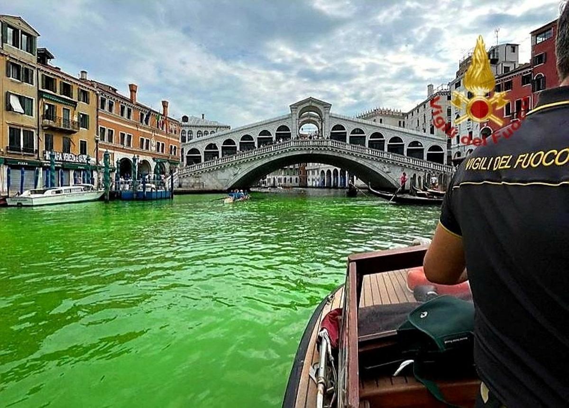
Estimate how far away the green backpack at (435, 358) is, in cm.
143.1
